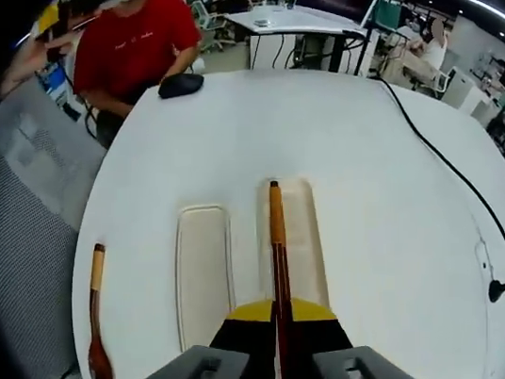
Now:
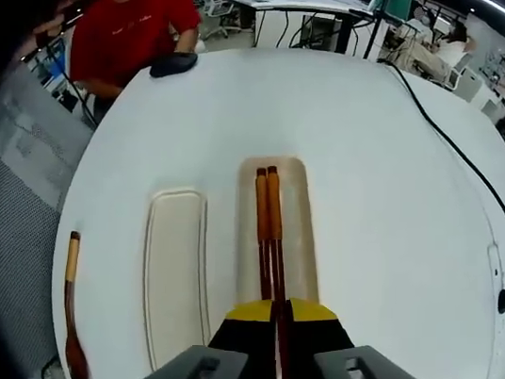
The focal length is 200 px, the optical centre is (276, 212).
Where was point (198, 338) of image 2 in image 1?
hidden
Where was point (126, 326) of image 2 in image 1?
[157, 331]
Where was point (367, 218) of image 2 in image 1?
[365, 225]
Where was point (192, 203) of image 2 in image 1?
[217, 217]
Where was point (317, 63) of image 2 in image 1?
[314, 84]
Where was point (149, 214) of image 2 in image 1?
[176, 228]
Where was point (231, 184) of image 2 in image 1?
[250, 201]
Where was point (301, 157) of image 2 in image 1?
[308, 176]
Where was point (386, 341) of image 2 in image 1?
[388, 327]
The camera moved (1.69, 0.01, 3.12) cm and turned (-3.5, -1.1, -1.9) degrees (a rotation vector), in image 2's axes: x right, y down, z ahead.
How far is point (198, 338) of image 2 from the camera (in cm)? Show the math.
Match in image 1: hidden, so can't triangulate
Estimated depth ≈ 11.5 cm
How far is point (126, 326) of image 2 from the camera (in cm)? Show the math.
Match in image 1: (157, 331)
Lens distortion: too large to triangulate
Estimated depth ≈ 11.0 cm
